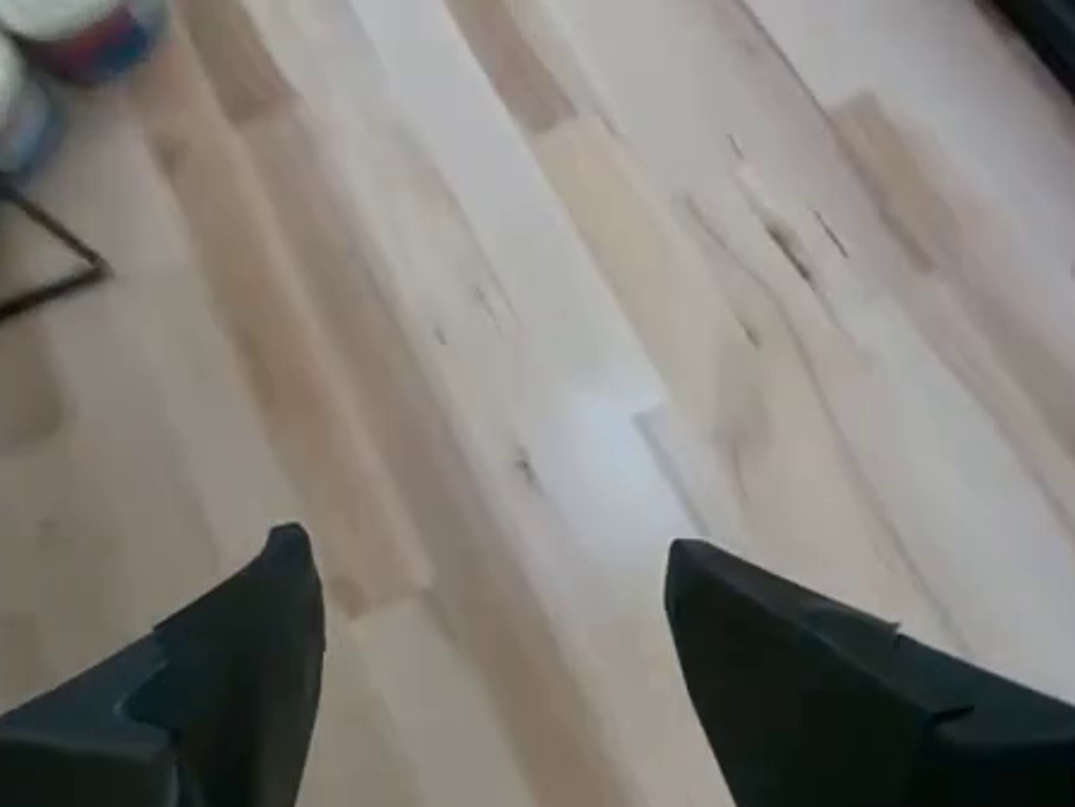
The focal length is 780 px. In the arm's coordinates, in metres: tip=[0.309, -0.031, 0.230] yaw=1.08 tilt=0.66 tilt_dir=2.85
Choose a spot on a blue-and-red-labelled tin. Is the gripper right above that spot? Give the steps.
Blue-and-red-labelled tin: at (87, 37)
Where the gripper would land: (540, 631)
Error right in the picture ≈ -0.218 m
Error up in the picture ≈ 0.296 m
Picture right, in the arm's axes = (cos(yaw), sin(yaw)) = (cos(1.08), sin(1.08)) = (0.471, 0.882)
Picture up, in the arm's axes = (-sin(yaw), cos(yaw)) = (-0.882, 0.471)
Move = error right · picture right + error up · picture up = -0.218 · (0.471, 0.882) + 0.296 · (-0.882, 0.471) = (-0.364, -0.053) m
New position = tip + move = (0.309, -0.031) + (-0.364, -0.053) = (-0.055, -0.084) m
Length of the move = √((-0.364)² + (-0.053)²) = 0.368 m
Lined up (within 0.02 m)? 0.368 ≥ 0.02, so no
